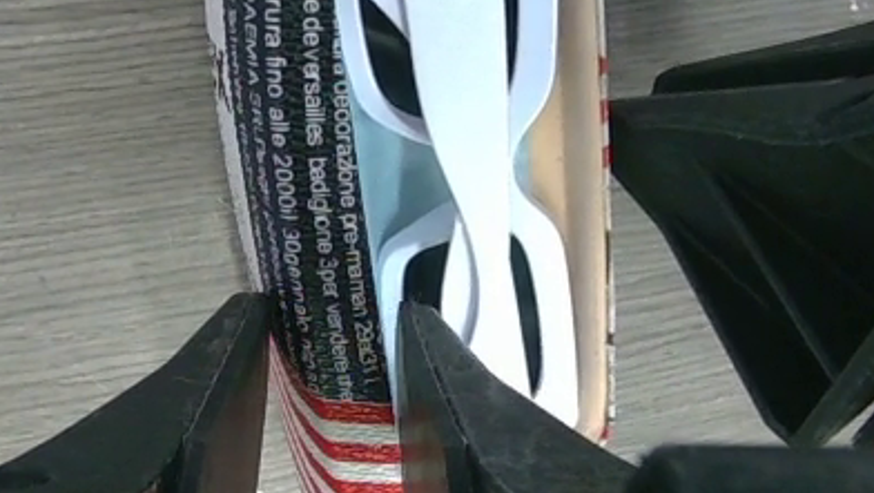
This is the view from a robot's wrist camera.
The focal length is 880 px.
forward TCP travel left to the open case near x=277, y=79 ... 22 mm
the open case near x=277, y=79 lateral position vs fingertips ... 8 mm to the left
